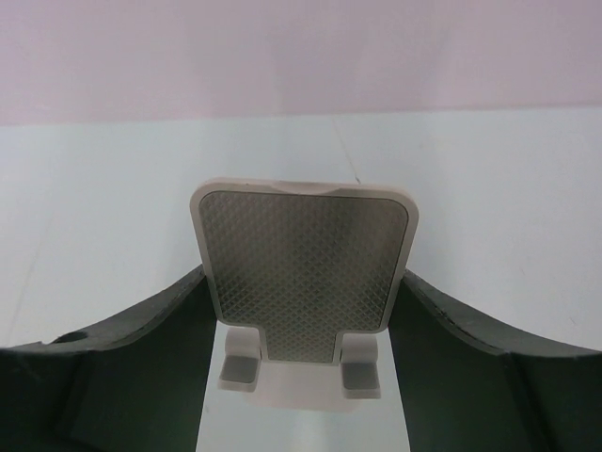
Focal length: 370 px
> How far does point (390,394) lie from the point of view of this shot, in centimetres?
It's about 22.9 centimetres away.
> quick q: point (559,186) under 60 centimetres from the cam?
yep
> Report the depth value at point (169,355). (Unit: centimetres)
It's 9.2 centimetres away.
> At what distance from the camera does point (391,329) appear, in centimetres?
Roughly 13.4 centimetres from the viewpoint.
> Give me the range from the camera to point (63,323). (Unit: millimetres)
Close to 267 millimetres.
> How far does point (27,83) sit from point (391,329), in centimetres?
Looks like 34.9 centimetres.
